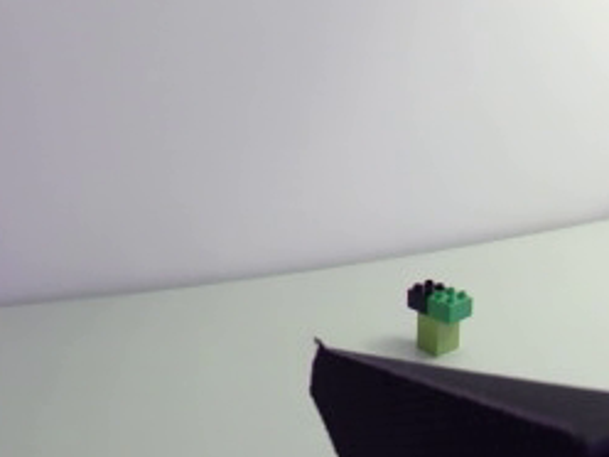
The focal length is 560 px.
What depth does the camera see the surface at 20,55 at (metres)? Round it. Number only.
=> 0.67
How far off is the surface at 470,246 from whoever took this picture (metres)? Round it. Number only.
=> 0.86
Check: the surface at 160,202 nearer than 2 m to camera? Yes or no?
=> yes
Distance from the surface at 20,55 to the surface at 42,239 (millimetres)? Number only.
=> 269
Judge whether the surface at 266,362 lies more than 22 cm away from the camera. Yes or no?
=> yes
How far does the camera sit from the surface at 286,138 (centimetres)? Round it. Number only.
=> 79
